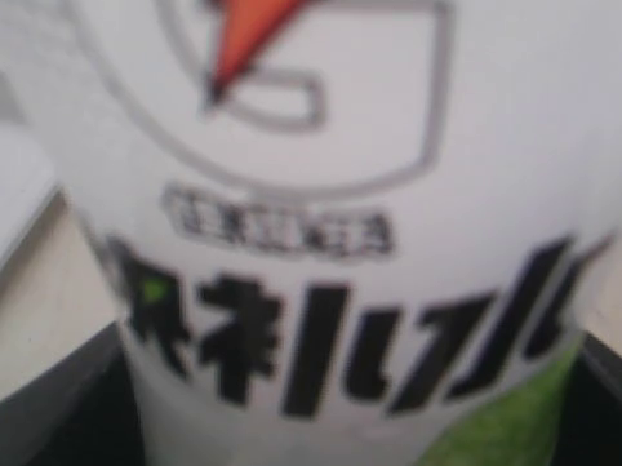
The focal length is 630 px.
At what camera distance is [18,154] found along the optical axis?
0.686ft

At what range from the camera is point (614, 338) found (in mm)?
159

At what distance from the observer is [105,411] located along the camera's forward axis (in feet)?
0.279

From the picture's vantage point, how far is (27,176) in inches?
7.99

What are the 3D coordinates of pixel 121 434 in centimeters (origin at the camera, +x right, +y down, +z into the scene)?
(-2.5, 2.7, 9.0)

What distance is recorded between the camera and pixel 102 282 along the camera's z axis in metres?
0.176

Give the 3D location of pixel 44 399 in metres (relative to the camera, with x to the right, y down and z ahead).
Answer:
(-0.031, 0.019, 0.078)

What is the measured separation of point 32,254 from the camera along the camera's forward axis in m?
0.183

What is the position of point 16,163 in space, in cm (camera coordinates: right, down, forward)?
(-9.2, -2.2, 20.6)

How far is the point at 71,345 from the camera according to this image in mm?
164

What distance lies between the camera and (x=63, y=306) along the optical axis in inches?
6.76

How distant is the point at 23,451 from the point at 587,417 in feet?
0.215

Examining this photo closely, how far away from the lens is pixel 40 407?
76 millimetres
